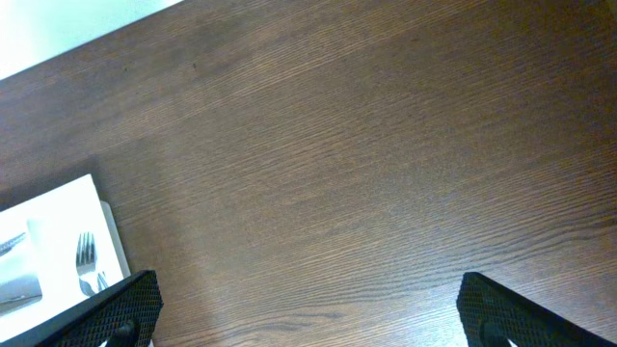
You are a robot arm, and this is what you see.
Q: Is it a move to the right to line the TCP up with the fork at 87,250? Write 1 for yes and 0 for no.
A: 0
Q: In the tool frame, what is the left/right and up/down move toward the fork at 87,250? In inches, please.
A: left by 10.1, then down by 6.3
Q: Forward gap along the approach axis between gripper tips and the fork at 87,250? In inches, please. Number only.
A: 8.5
